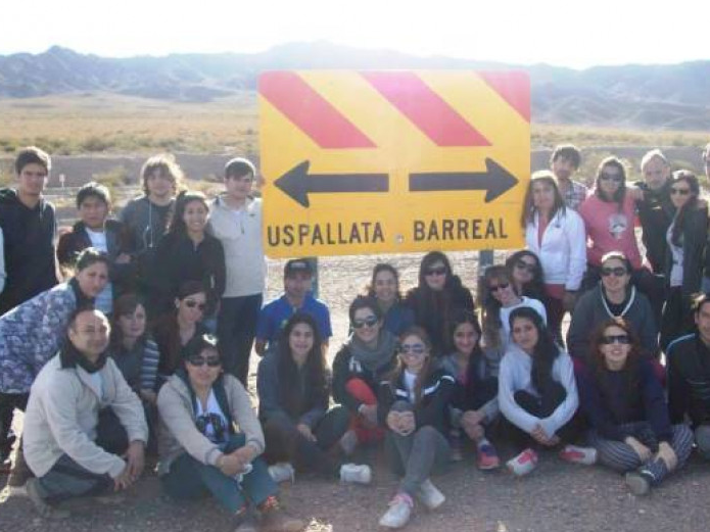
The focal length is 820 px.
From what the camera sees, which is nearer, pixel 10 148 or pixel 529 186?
pixel 529 186

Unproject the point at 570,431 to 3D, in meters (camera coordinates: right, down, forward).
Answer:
(1.45, 1.11, 5.45)

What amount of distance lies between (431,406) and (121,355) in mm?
2071

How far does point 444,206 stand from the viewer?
18.2 ft

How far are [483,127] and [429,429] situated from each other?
2085 millimetres

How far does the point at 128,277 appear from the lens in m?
5.76

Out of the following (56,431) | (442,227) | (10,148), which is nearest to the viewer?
(56,431)

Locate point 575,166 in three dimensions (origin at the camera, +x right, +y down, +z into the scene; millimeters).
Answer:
(1856, -834, 6809)

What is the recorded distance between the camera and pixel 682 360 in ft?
17.6

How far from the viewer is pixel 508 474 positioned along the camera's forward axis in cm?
521

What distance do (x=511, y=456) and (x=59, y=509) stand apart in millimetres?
2870

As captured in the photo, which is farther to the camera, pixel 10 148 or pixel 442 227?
pixel 10 148

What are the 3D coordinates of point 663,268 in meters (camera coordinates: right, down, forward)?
(2.58, 0.02, 6.76)

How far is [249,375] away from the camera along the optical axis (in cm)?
769

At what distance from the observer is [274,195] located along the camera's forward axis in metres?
5.35

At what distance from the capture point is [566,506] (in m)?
4.65

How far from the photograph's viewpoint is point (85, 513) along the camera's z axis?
15.6ft

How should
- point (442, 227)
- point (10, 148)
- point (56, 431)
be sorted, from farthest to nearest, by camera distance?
point (10, 148), point (442, 227), point (56, 431)

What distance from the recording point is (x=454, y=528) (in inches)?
175

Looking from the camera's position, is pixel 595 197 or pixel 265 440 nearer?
pixel 265 440

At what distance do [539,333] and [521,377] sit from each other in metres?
0.32

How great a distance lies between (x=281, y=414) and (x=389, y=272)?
135cm

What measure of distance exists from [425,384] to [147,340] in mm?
1889
